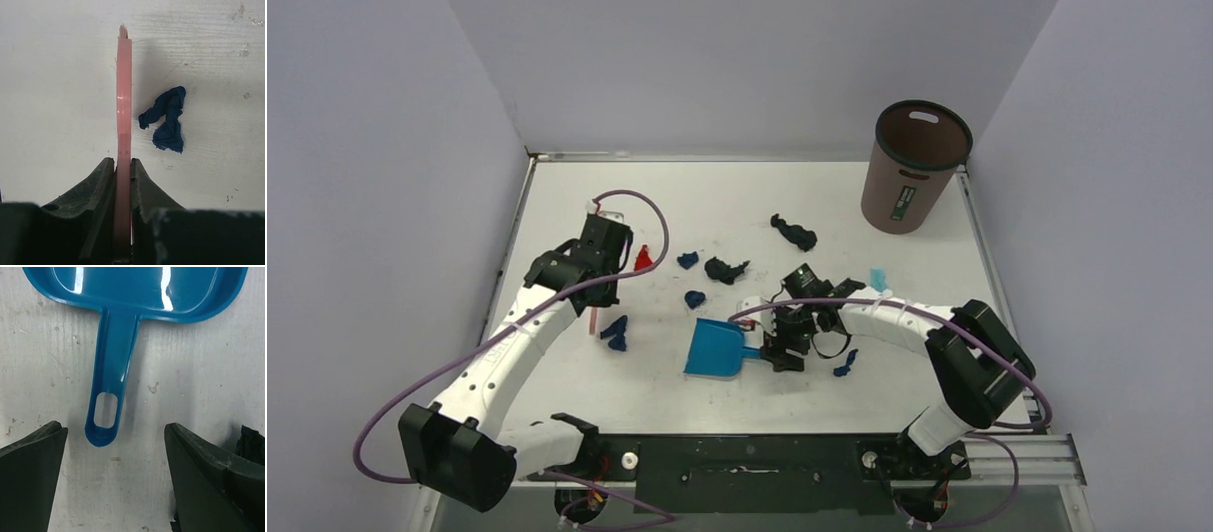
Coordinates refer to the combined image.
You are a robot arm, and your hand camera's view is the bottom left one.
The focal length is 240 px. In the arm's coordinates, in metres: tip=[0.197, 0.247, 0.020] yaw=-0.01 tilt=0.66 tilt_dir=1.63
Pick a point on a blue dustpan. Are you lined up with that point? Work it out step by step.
Blue dustpan: at (135, 289)
Spot straight below the gripper: (114, 424)
Gap right in the picture ≈ 0.011 m
Gap up in the picture ≈ 0.084 m
Picture right, in the arm's axes = (cos(yaw), sin(yaw)) = (cos(-0.01), sin(-0.01)) = (1.000, -0.010)
Picture up, in the arm's axes = (-sin(yaw), cos(yaw)) = (0.010, 1.000)
Move = gap right × picture right + gap up × picture up = 0.011 × (1.000, -0.010) + 0.084 × (0.010, 1.000) = (0.012, 0.084) m
Target = tip + move = (0.197, 0.247) + (0.012, 0.084) = (0.209, 0.331) m
Distance to move = √(0.012² + 0.084²) = 0.085 m
Lined up (within 0.02 m)? 0.085 ≥ 0.02, so no
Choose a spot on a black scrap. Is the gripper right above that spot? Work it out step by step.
Black scrap: at (256, 446)
Spot straight below the gripper: (114, 424)
Gap right in the picture ≈ 0.086 m
Gap up in the picture ≈ -0.009 m
Picture right, in the arm's axes = (cos(yaw), sin(yaw)) = (cos(-0.01), sin(-0.01)) = (1.000, -0.010)
Picture up, in the arm's axes = (-sin(yaw), cos(yaw)) = (0.010, 1.000)
Move = gap right × picture right + gap up × picture up = 0.086 × (1.000, -0.010) + (-0.009) × (0.010, 1.000) = (0.086, -0.010) m
Target = tip + move = (0.197, 0.247) + (0.086, -0.010) = (0.283, 0.237) m
Distance to move = √(0.086² + (-0.010)²) = 0.087 m
Lined up (within 0.02 m)? 0.087 ≥ 0.02, so no
